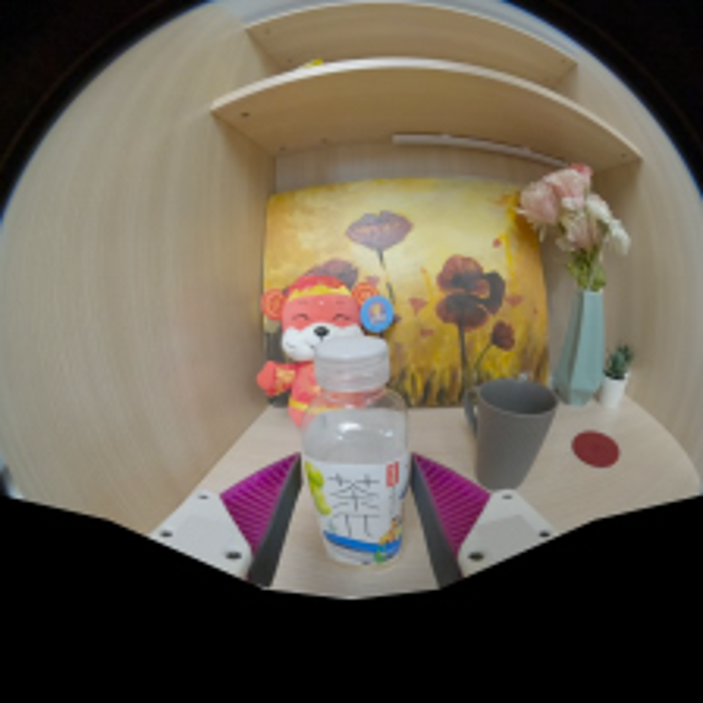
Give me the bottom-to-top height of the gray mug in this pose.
4.2 inches.
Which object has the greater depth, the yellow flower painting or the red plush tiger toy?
The yellow flower painting.
